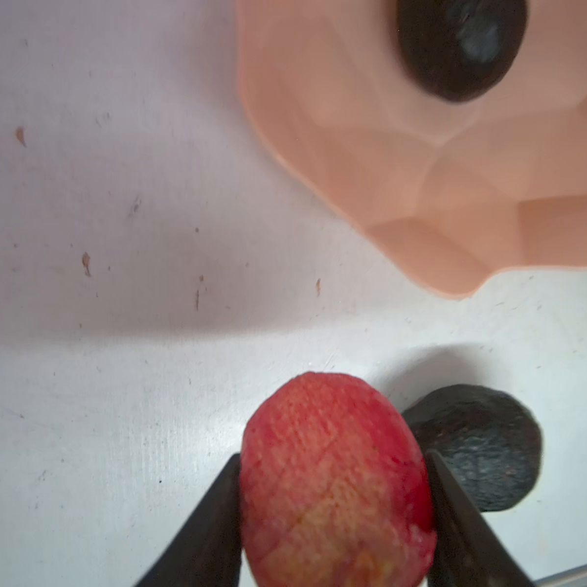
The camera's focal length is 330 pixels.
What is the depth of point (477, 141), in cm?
20.9
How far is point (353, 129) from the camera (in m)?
0.18
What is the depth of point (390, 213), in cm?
17.0
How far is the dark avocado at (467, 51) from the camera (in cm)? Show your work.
Real span ≈ 5.9 cm
Edges: (401, 51), (518, 51)
Span in pixels = 518 - 401 = 117 px
Distance = focal length × real span / span in pixels = 330 × 5.9 / 117 = 16.6 cm
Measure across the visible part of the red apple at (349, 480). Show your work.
Real span ≈ 4.4 cm
Edges: (239, 480), (427, 480)
Span in pixels = 427 - 239 = 188 px
